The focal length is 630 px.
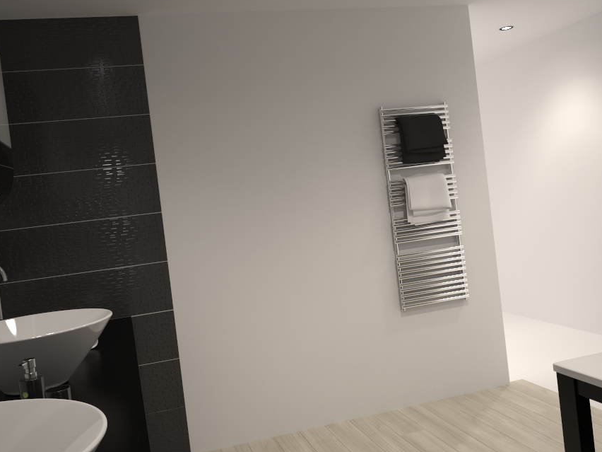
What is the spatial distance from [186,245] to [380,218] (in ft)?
3.99

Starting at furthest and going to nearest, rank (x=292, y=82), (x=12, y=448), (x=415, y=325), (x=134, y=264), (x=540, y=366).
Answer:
(x=540, y=366)
(x=415, y=325)
(x=292, y=82)
(x=134, y=264)
(x=12, y=448)

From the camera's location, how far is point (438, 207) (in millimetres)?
3936

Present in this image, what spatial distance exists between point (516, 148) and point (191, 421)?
156 inches

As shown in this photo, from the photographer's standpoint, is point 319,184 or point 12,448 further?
point 319,184

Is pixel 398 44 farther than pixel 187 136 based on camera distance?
Yes

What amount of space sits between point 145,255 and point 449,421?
2.00 metres

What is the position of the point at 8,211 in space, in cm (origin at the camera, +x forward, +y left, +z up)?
(333, 156, 8)

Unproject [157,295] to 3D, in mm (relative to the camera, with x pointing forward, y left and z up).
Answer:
(3555, 816, -392)

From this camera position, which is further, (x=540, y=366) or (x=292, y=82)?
(x=540, y=366)

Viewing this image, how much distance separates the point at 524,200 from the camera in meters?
5.89

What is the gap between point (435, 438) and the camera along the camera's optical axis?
11.4 feet

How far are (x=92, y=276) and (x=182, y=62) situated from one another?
1314mm

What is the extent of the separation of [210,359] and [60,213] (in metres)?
1.18

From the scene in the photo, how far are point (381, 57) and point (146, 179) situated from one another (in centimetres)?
165

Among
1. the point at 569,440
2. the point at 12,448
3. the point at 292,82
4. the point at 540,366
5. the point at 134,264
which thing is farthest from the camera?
the point at 540,366

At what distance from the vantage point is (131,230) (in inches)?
138

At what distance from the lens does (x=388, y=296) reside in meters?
3.96

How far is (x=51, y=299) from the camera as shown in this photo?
3396mm

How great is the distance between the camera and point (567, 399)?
2.30 meters

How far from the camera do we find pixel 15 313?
3345 mm

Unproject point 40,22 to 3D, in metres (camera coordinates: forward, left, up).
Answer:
(3.36, 1.41, 1.10)

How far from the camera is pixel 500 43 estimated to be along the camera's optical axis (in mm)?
5438
